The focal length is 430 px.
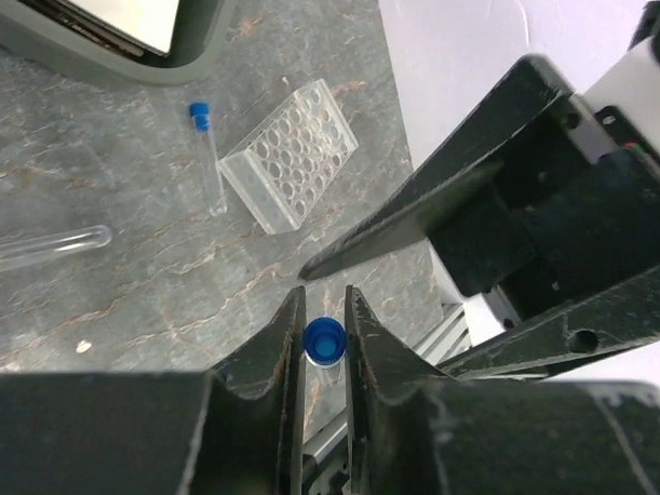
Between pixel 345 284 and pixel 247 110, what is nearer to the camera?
pixel 247 110

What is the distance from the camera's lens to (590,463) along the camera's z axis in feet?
0.10

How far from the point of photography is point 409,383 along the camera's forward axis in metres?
0.07

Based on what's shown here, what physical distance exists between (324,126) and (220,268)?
16.5 cm

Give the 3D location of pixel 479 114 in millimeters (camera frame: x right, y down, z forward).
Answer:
(57, -51, 160)

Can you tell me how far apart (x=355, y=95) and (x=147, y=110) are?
276mm

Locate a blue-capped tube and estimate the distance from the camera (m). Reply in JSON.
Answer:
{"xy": [326, 342], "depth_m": 0.126}

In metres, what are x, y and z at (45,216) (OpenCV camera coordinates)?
(-0.159, -0.017, 0.235)

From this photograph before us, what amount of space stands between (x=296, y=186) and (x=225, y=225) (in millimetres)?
67

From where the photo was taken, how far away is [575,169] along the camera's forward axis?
0.15 metres

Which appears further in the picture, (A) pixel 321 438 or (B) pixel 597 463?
(A) pixel 321 438

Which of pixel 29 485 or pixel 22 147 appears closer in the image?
pixel 29 485

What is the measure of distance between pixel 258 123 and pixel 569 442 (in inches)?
14.57

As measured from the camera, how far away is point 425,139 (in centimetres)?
61.9

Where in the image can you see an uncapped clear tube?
(45, 249)

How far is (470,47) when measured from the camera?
55.5cm

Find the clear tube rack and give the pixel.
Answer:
[288, 152]

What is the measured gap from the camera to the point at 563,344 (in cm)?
13.9

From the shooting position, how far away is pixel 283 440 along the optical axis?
0.222ft

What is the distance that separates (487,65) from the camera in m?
0.55
